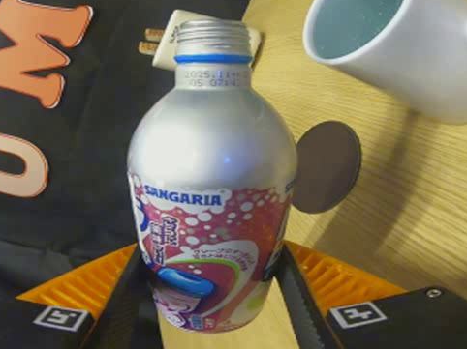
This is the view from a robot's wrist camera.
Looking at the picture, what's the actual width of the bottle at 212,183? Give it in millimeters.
56 mm
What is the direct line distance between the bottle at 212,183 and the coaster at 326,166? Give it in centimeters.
13.7 cm
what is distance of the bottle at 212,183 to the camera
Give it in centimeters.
9.3 cm
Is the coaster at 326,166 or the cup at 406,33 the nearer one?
The cup
